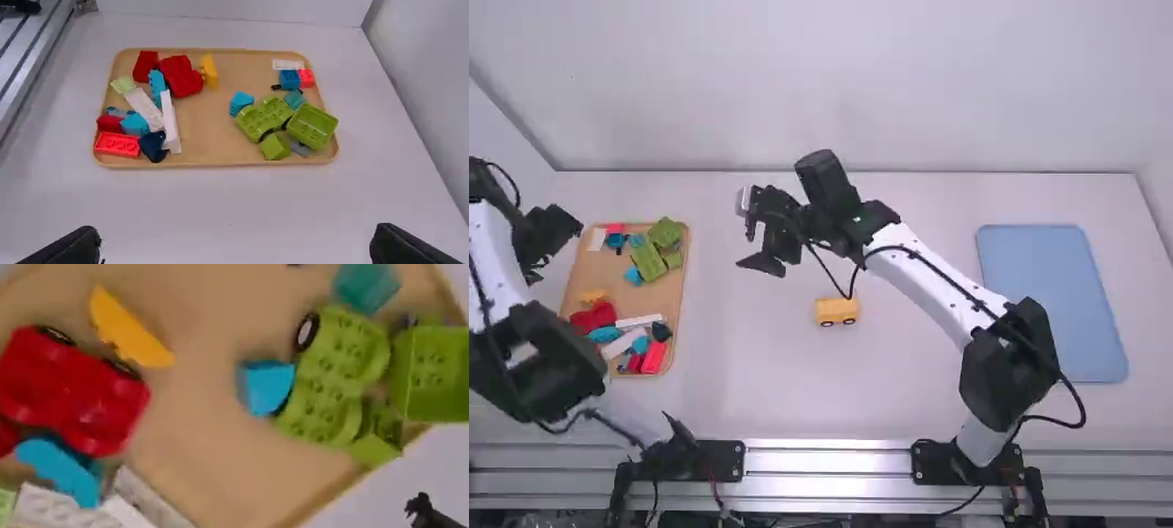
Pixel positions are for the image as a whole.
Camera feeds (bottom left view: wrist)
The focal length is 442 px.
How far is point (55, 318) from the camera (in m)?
0.293
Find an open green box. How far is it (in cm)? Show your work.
Position in the image: (443, 374)
Edges: (439, 422), (446, 326)
Size in pixels = sqrt((446 - 439)^2 + (422 - 326)^2) = 96 px
Actual size: about 6.7 cm
Distance = focal length * actual size / size in pixels = 442 * 6.7 / 96 = 30.8 cm
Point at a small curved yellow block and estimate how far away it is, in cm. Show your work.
Position in the image: (127, 329)
Edges: (89, 298), (159, 368)
Size in pixels = sqrt((159 - 89)^2 + (368 - 298)^2) = 99 px
Actual size: about 6.0 cm
Distance = focal length * actual size / size in pixels = 442 * 6.0 / 99 = 26.8 cm
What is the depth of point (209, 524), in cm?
33.4
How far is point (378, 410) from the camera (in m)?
0.322
